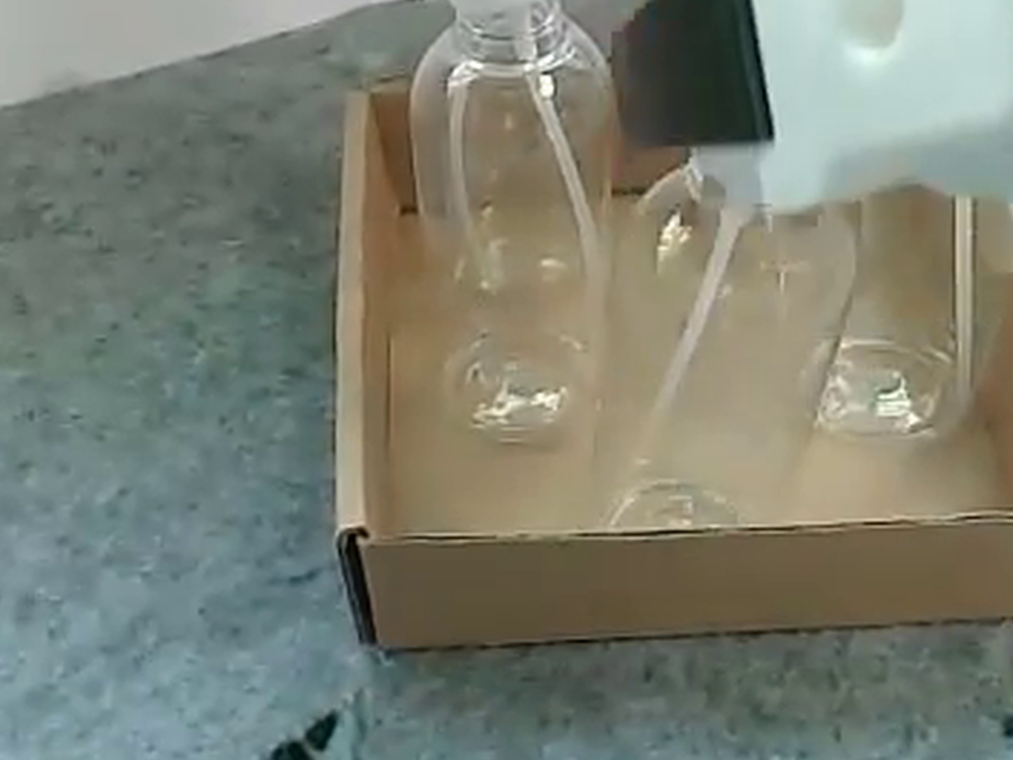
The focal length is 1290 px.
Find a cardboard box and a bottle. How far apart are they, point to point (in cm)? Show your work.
Cardboard box: pixel (1000, 520), depth ≈ 23.9 cm
Bottle: pixel (509, 90), depth ≈ 24.8 cm
Offset in the image plane ≈ 12.2 cm
Depth offset = 24.8 - 23.9 = 0.9 cm
Distance = √(offset in the image plane² + depth offset²) = √(12.2² + 0.9²) = 12.2 cm
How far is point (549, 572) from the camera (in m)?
0.25
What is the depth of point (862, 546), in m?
0.25
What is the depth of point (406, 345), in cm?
33.4
